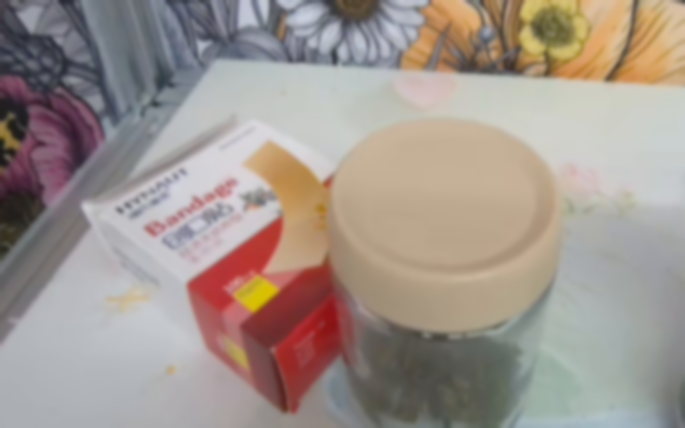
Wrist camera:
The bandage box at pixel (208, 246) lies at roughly 0.271 metres from the camera.
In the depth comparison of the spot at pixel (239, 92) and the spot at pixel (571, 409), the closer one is the spot at pixel (571, 409).
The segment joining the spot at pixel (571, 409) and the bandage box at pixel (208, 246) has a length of 0.179 metres.
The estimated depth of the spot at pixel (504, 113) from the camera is 0.401 metres.
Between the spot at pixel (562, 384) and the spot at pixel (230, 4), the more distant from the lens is the spot at pixel (230, 4).
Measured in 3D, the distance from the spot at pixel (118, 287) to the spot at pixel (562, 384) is 0.232 metres.
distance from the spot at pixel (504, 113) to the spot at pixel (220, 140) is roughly 0.207 metres
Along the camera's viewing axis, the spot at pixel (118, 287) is 0.319 metres out.
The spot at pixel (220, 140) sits 0.328 metres from the camera.
